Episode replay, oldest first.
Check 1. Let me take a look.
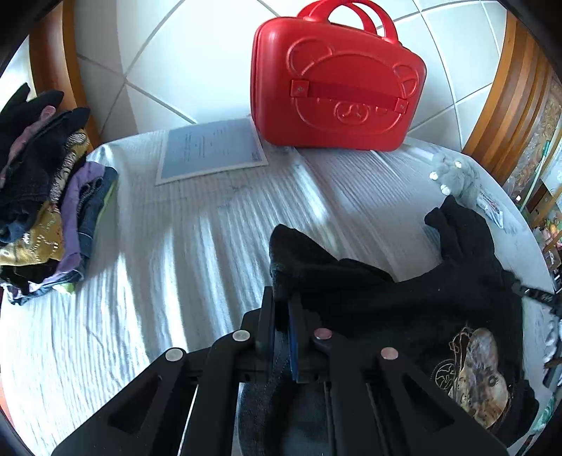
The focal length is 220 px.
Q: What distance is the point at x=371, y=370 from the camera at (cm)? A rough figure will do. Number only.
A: 6
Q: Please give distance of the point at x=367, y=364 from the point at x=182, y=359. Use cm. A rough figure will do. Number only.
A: 6
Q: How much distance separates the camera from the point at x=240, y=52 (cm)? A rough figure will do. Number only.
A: 42
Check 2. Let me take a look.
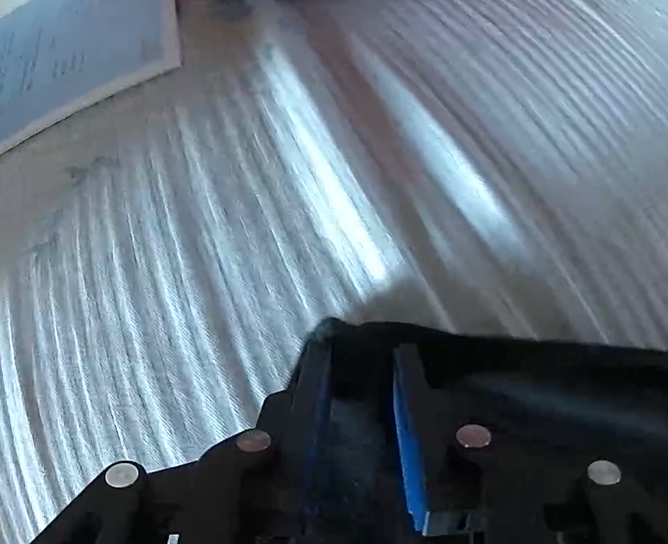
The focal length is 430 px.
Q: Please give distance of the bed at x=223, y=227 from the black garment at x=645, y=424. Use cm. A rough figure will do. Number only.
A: 17
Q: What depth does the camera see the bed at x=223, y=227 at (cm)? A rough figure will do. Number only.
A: 15
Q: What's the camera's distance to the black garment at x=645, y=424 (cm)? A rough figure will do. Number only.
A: 11
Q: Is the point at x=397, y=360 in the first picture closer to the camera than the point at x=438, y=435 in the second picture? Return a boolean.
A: True
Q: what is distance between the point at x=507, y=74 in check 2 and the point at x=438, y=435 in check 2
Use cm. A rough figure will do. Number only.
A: 16
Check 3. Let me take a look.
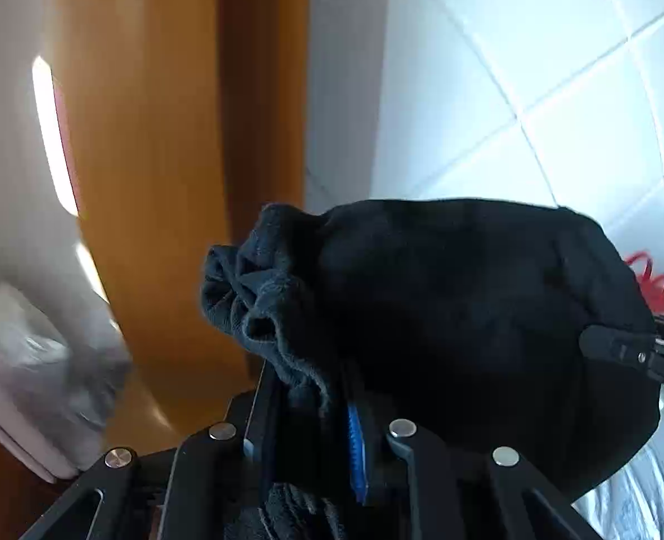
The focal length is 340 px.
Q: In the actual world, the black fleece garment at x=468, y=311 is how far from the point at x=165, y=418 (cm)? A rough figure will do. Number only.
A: 80
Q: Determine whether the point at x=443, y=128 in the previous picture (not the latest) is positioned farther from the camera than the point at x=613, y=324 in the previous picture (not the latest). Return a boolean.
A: True
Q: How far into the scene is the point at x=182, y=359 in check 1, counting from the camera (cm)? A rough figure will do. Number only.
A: 6
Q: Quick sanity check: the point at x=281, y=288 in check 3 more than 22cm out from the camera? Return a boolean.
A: False
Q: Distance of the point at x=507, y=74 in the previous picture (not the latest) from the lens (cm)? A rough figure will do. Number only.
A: 17
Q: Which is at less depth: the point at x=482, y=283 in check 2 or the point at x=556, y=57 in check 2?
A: point at x=482, y=283 in check 2
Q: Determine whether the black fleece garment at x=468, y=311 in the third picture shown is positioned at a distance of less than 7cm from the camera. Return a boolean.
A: False
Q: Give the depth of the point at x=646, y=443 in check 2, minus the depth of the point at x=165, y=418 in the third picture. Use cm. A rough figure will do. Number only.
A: -59
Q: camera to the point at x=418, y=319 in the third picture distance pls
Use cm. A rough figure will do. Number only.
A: 13
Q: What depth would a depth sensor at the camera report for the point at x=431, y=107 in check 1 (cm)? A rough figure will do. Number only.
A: 60
